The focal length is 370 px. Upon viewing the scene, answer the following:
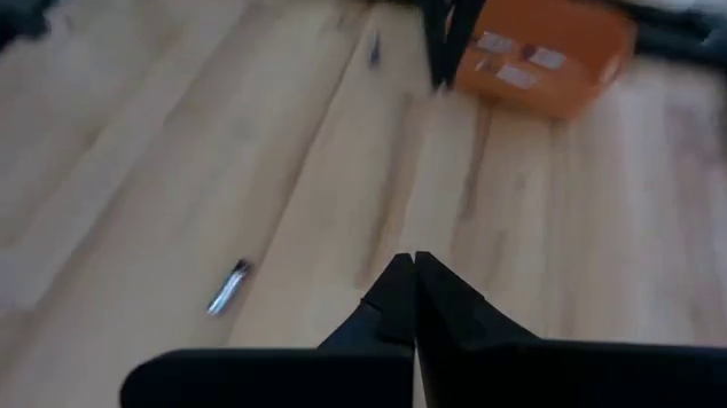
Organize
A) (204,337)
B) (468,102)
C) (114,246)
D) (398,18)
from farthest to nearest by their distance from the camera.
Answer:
(398,18), (468,102), (114,246), (204,337)

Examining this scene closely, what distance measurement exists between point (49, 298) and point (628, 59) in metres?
0.575

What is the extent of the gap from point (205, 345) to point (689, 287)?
360 millimetres

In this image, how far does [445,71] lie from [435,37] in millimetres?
18

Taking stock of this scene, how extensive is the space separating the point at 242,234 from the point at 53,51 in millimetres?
292

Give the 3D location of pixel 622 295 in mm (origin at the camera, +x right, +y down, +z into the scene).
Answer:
(195, 69, 277)

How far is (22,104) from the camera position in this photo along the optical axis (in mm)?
341

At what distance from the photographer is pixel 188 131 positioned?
334mm

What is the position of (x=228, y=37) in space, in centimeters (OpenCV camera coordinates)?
(-14.2, -17.5, 39.3)

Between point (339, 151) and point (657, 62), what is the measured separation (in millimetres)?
366

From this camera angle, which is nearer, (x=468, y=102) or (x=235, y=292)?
(x=235, y=292)

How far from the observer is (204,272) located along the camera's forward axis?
27.4 cm

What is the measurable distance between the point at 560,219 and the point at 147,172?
34.5 centimetres

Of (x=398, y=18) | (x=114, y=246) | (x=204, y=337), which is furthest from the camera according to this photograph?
(x=398, y=18)

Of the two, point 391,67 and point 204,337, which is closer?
point 204,337

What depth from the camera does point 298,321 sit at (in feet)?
0.853

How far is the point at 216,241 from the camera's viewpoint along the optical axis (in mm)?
286

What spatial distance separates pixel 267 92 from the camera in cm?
35.9

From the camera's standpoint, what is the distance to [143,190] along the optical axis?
0.304 m

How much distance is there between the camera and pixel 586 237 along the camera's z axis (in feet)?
0.980

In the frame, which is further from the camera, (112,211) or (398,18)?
(398,18)

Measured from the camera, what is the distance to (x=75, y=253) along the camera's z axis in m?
0.277

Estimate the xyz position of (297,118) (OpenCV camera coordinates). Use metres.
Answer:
(-0.061, -0.078, 0.345)
